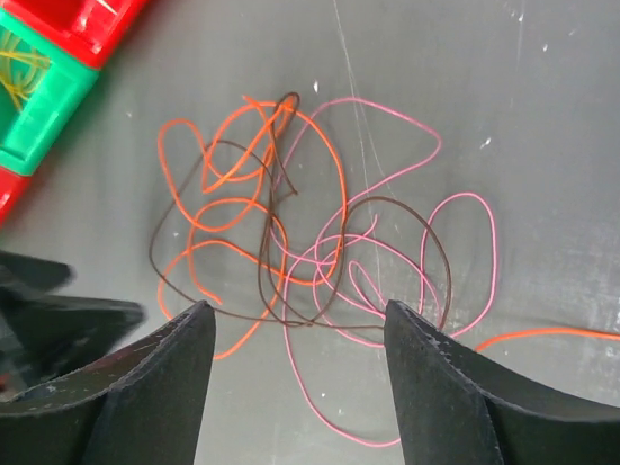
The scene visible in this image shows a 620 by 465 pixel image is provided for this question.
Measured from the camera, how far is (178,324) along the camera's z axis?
116 millimetres

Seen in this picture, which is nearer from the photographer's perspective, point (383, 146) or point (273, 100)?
point (383, 146)

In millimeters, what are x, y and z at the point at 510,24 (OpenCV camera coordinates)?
(108, -112, 240)

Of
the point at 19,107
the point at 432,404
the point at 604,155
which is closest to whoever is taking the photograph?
the point at 432,404

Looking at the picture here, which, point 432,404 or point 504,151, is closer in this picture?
point 432,404

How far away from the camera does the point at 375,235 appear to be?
282mm

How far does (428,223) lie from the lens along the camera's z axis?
0.877ft

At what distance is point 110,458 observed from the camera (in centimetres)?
6.7

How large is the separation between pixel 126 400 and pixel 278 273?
0.795 ft

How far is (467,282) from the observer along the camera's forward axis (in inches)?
10.23

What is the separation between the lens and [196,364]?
4.75 inches

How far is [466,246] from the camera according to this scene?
0.849 ft

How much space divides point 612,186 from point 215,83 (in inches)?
10.24

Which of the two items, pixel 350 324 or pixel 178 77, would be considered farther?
pixel 178 77

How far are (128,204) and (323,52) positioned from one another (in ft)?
0.675

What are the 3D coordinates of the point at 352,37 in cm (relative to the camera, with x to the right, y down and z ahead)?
(2.7, -12.1, 27.8)

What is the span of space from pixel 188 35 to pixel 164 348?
29.6 cm

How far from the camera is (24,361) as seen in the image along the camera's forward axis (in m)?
0.218

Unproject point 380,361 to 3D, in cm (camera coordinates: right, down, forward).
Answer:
(4.7, 8.6, 28.8)

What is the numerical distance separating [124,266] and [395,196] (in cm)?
24.6

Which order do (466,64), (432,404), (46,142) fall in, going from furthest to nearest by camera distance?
(46,142), (466,64), (432,404)

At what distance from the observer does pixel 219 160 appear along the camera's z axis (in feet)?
1.080

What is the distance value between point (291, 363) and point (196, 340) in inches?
8.21
